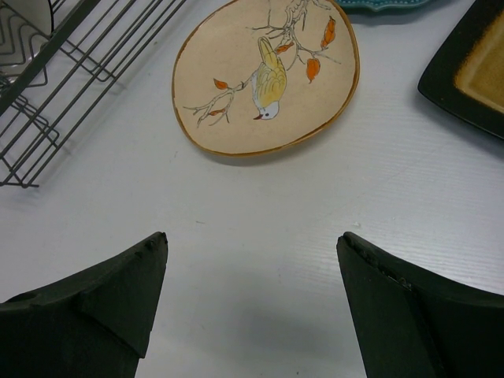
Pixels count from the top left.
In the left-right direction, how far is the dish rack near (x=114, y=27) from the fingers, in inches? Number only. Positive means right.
-7.5
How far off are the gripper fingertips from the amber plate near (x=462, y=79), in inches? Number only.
9.3
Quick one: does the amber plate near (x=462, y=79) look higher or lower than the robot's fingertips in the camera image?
higher
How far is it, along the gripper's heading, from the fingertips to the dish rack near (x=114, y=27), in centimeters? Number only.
37.3
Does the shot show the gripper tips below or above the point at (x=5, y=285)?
above
